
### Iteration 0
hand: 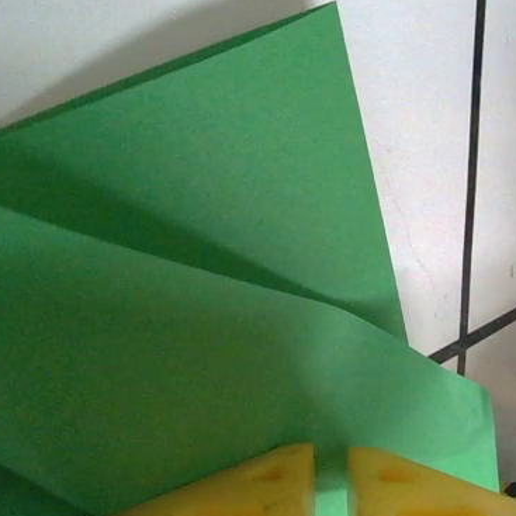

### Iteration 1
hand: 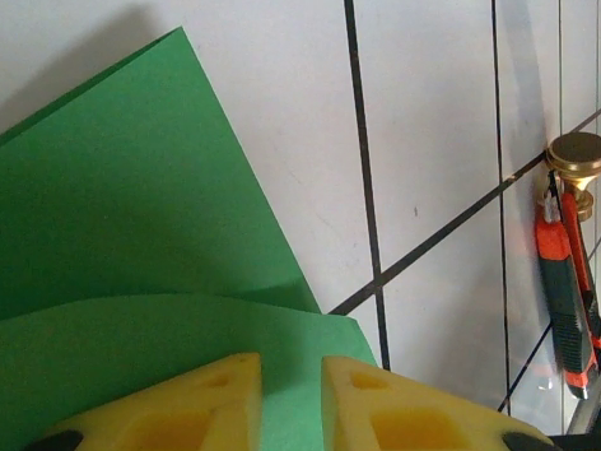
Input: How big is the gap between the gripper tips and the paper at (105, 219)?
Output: 0.046m.
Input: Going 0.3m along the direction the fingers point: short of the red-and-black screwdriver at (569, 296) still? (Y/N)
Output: N.
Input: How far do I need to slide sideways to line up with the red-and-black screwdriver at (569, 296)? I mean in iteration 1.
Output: 0.150m right.
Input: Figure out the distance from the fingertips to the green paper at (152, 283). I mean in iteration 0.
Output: 0.048m.
